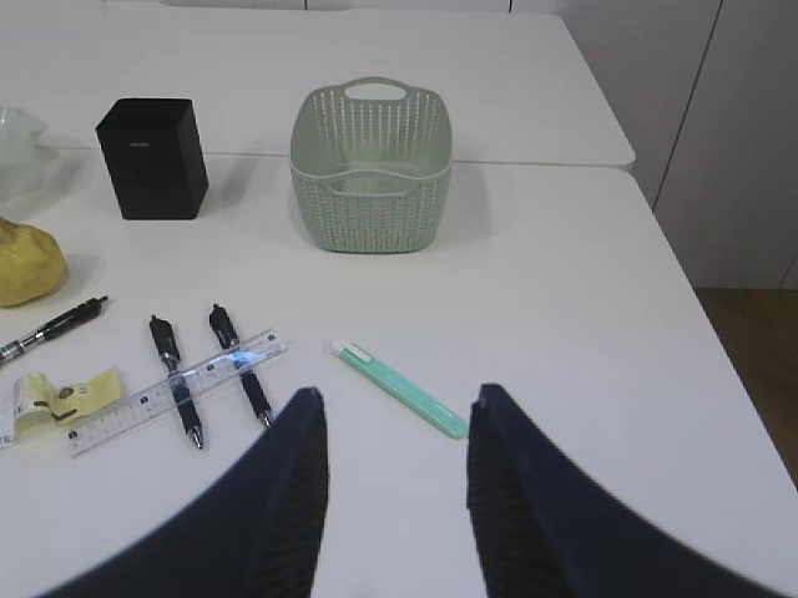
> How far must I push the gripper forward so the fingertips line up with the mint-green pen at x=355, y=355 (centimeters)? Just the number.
31.0
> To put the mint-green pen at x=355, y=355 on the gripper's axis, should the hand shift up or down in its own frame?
down
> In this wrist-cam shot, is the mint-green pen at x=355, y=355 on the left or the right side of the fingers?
left
